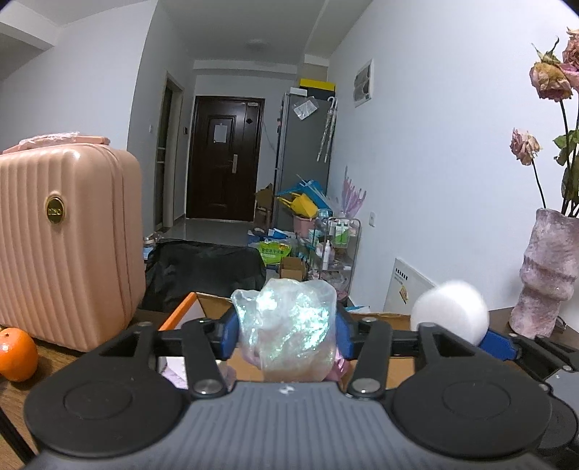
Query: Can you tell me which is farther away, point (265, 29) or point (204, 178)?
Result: point (204, 178)
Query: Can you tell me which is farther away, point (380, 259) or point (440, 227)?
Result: point (380, 259)
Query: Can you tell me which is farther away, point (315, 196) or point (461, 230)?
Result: point (315, 196)
